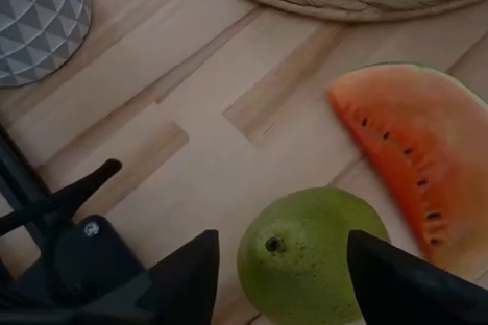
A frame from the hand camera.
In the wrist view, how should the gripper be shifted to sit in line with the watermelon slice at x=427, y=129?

right 91 mm, up 20 mm

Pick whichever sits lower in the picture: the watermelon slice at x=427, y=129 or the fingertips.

the fingertips

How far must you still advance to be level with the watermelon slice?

about 103 mm

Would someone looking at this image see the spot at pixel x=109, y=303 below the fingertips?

yes

